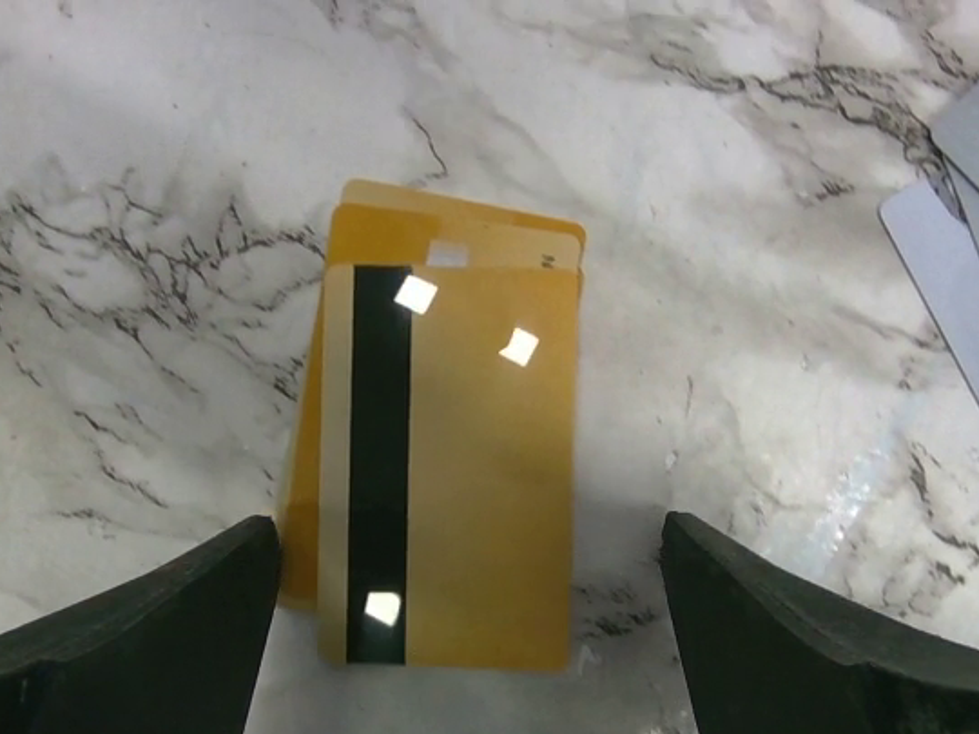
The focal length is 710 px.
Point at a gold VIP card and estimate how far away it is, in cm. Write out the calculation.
Pixel: (448, 363)
Opposite edges: (441, 665), (451, 268)
Size in the image = sqrt((451 - 441)^2 + (665 - 268)^2) = 397 px
Physical size: about 8.5 cm
Distance = focal length * physical size / size in the image = 710 * 8.5 / 397 = 15.2 cm
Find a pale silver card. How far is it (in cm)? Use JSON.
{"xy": [932, 240], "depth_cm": 15.0}
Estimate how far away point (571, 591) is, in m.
0.154
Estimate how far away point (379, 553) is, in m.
0.153
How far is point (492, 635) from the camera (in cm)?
15.2
